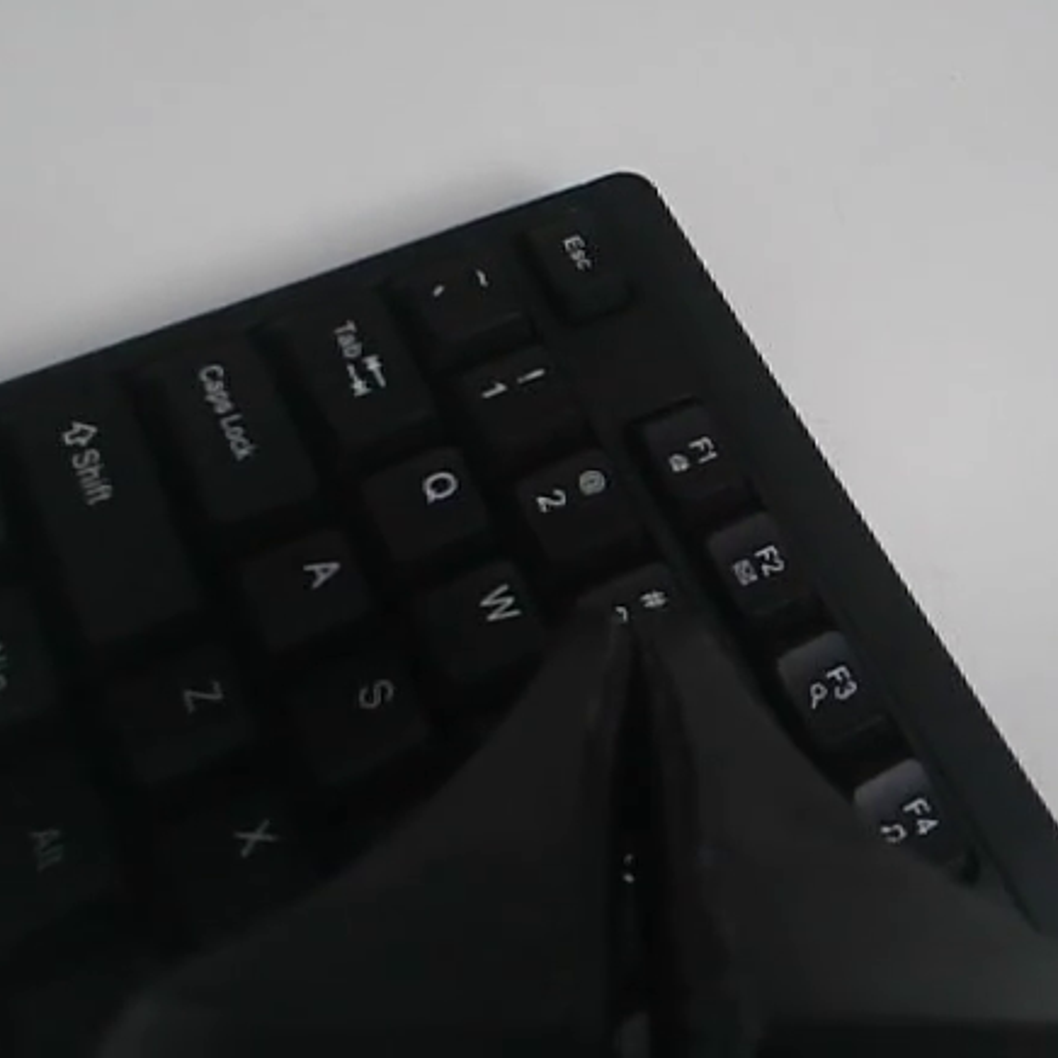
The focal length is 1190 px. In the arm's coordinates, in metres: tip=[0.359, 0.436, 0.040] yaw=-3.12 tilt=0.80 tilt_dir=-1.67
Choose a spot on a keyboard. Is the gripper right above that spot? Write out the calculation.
Keyboard: at (200, 590)
Spot straight below the gripper: (570, 825)
Error right in the picture ≈ -0.051 m
Error up in the picture ≈ 0.026 m
Picture right, in the arm's axes = (cos(yaw), sin(yaw)) = (cos(-3.12), sin(-3.12)) = (-1.000, -0.022)
Picture up, in the arm's axes = (-sin(yaw), cos(yaw)) = (0.022, -1.000)
Move = error right * picture right + error up * picture up = -0.051 * (-1.000, -0.022) + 0.026 * (0.022, -1.000) = (0.052, -0.025) m
New position = tip + move = (0.359, 0.436) + (0.052, -0.025) = (0.411, 0.411) m
Length of the move = sqrt(0.052^2 + (-0.025)^2) = 0.058 m
Lined up (within 0.02 m)? 0.058 >= 0.02, so no
